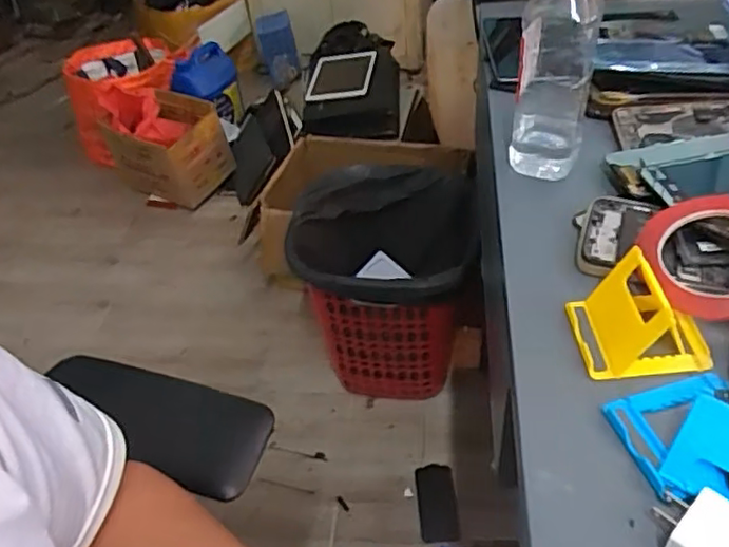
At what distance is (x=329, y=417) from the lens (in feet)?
4.387

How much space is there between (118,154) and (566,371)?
1746 millimetres

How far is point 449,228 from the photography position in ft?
4.198

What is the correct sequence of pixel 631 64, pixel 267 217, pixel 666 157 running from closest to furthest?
pixel 666 157 < pixel 631 64 < pixel 267 217

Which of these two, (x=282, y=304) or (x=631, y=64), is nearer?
(x=631, y=64)

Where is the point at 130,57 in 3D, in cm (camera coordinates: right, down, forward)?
(-73.1, -67.4, 211.6)

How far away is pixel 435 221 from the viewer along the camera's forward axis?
4.215 ft

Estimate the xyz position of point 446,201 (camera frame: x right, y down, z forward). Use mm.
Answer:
(156, -137, 1262)

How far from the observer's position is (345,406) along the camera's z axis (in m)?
1.348

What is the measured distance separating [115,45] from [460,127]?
1.092m

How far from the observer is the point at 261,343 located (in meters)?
1.488

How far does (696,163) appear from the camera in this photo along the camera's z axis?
567 mm

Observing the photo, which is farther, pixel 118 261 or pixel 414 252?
pixel 118 261

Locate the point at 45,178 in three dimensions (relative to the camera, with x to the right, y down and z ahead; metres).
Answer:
(-0.957, -0.284, 2.044)

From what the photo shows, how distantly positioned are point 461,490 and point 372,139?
851mm

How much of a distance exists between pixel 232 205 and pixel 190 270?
0.283 m

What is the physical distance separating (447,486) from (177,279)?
85.6 cm

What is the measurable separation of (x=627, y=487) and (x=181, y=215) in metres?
1.639

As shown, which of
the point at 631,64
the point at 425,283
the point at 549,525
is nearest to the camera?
the point at 549,525

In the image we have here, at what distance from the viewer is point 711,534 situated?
33.9 centimetres

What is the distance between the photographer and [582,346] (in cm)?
45.8

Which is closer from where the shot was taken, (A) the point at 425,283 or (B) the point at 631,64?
(B) the point at 631,64

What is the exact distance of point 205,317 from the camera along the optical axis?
1.559m
